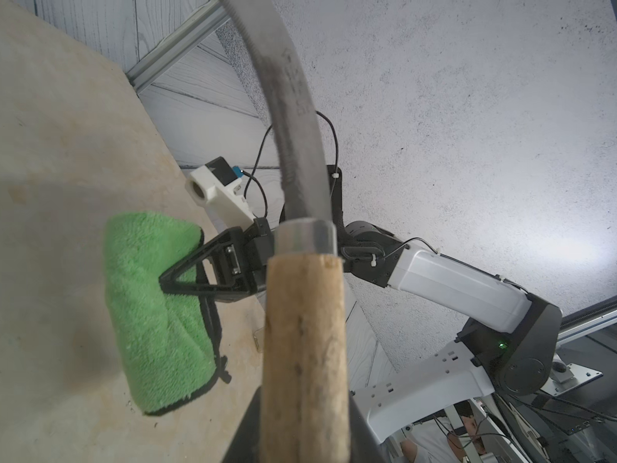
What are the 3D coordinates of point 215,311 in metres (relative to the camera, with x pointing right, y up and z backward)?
(-0.091, -0.074, -0.244)

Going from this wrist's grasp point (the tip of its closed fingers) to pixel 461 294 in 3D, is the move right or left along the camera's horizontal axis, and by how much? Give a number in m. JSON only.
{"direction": "right", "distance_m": 0.200}

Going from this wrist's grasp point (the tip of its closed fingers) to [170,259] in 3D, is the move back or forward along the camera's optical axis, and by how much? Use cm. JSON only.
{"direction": "forward", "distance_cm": 12.2}

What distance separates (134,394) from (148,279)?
78 millimetres

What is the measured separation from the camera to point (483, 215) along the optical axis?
2.078 feet

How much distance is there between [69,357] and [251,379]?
0.994 ft

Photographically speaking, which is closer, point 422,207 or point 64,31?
point 64,31

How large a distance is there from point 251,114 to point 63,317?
52.3 centimetres

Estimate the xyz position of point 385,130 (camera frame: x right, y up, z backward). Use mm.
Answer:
(175, 214, -613)

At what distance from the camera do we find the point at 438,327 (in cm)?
70.0

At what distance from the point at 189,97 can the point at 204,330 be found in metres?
0.571

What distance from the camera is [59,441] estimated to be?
0.179 m

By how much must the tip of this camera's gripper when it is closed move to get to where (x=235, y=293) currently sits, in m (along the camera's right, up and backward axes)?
(-0.064, -0.001, -0.148)

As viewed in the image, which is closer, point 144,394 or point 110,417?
point 144,394

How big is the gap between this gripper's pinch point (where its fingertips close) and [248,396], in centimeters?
40.0

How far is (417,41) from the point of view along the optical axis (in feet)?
1.903

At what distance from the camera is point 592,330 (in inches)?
24.64

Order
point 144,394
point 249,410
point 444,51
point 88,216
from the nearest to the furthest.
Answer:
point 249,410, point 144,394, point 88,216, point 444,51

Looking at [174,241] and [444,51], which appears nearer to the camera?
[174,241]

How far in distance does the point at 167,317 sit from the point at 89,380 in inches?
4.19

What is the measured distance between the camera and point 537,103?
590 millimetres

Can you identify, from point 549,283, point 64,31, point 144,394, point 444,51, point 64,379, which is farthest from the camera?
point 549,283

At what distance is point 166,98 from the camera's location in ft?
1.991

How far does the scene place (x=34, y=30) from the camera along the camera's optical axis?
1.204 feet

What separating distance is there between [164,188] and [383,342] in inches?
25.49

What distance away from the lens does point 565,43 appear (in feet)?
1.862

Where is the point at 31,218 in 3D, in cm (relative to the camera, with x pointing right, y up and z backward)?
(-27.0, 1.2, -23.6)
